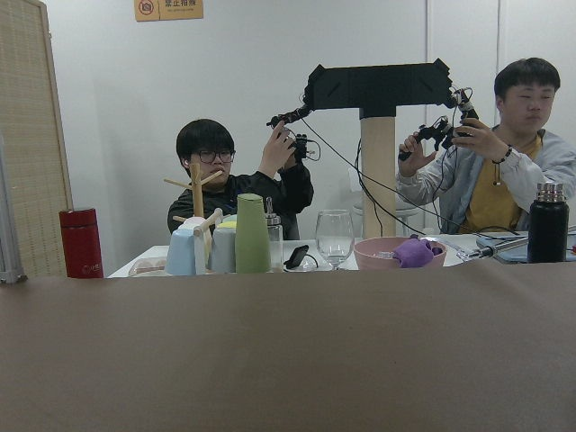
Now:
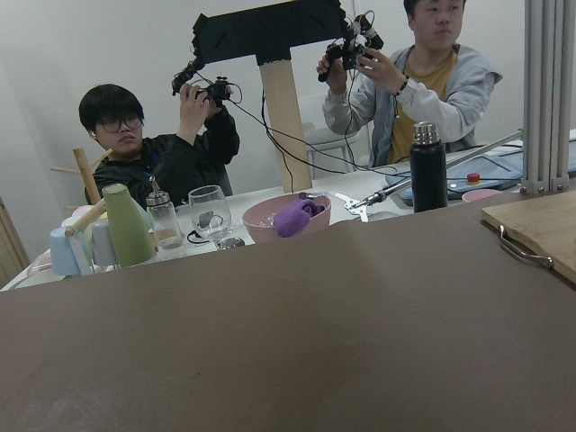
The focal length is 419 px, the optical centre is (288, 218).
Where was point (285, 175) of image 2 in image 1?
[373, 224]
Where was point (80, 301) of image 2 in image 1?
[218, 294]
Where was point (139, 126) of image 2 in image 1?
[229, 161]
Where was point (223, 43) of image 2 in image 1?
[335, 94]
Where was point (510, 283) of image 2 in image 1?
out of view
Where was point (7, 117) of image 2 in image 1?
[87, 143]
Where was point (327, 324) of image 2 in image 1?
[515, 339]
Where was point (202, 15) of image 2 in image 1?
[319, 66]
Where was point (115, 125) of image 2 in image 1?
[210, 157]
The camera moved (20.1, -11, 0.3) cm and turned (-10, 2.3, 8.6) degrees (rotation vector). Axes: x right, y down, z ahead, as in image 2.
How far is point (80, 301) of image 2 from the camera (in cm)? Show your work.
Same point in image 1: (218, 294)
Lens distortion: small
With the camera's turn undone = (218, 294) rotated by (10, -2.3, -8.6) degrees = (209, 231)
Parallax in x = 209 - 80 = 129 px
Pixels from centre = 209 - 288 = -79 px
Depth = (focal length * move right - pixels from centre * move ahead) / parallax = (419 * 20.1 - (-79) * 0.3) / 129 = (8421.9 - (-23.7)) / 129 = 8445.6 / 129 = 65.5 cm
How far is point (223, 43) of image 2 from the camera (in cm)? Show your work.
Same point in image 1: (335, 94)
Lens distortion: small
With the camera's turn undone = (335, 94) rotated by (10, -2.3, -8.6) degrees = (295, 5)
Parallax in x = 295 - 223 = 72 px
Pixels from centre = 295 - 288 = 7 px
Depth = (focal length * move right - pixels from centre * move ahead) / parallax = (419 * 20.1 - 7 * 0.3) / 72 = (8421.9 - 2.1) / 72 = 8419.8 / 72 = 116.9 cm
